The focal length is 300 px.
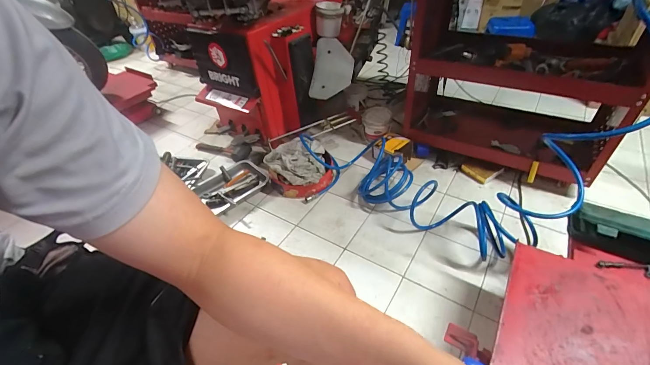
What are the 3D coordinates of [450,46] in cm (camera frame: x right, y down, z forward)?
(45.8, -49.8, 110.9)

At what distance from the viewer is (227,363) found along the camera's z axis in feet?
1.03

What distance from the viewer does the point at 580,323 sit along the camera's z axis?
58.3 centimetres

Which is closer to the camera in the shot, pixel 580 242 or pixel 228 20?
pixel 580 242

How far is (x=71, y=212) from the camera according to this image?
20.9 cm

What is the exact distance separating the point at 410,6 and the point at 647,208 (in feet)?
4.25

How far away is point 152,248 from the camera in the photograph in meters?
0.25

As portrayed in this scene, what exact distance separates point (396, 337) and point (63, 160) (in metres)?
0.26

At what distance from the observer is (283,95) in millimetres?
1235

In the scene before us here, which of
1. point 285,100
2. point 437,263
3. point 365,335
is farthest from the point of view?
point 285,100

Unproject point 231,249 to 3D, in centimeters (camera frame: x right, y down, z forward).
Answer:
(-8.8, 6.3, 28.4)

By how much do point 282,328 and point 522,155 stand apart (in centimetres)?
112.2

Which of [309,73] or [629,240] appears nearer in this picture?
[629,240]

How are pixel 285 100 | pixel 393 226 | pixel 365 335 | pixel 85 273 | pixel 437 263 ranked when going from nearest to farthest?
pixel 365 335, pixel 85 273, pixel 437 263, pixel 393 226, pixel 285 100

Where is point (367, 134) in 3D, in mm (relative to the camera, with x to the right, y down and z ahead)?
(181, -206, 1301)

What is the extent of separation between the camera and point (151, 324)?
309 millimetres

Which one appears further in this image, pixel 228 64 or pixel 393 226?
pixel 228 64

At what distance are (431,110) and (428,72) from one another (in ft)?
1.05

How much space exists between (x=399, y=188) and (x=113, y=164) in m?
0.90

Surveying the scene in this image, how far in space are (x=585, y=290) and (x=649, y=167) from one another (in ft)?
2.53

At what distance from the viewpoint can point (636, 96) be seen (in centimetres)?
75.4

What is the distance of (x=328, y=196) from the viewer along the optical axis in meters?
1.14

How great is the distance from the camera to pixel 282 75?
1164mm
